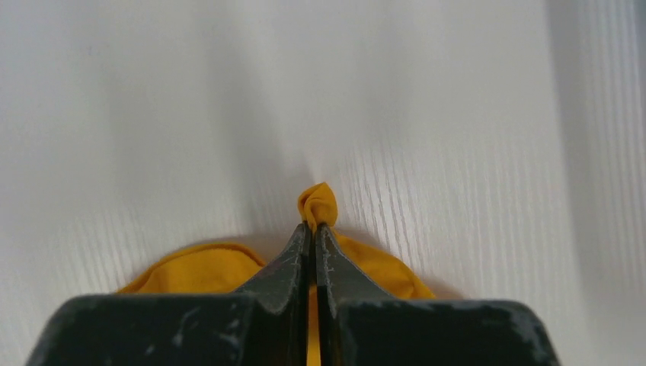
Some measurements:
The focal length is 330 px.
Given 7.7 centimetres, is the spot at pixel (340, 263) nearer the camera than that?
nope
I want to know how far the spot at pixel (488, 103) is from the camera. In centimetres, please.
Its depth is about 16.6 centimetres.
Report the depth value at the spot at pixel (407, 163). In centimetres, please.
16.5 centimetres.
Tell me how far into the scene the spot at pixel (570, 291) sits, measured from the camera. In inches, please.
7.1 inches or so.
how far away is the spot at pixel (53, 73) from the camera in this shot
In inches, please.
It's about 5.7 inches away.
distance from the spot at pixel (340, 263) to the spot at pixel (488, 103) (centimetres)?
Looks like 12.3 centimetres.
